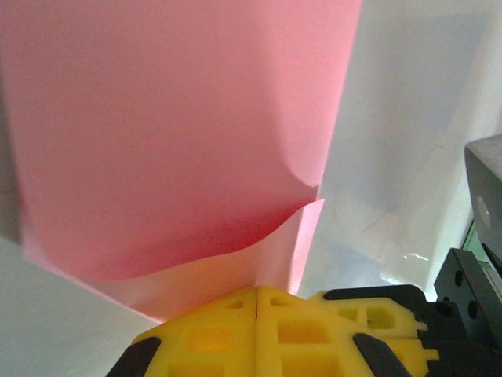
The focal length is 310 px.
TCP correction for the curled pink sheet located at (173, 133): 20 mm to the left, 51 mm up
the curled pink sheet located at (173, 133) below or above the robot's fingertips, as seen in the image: above
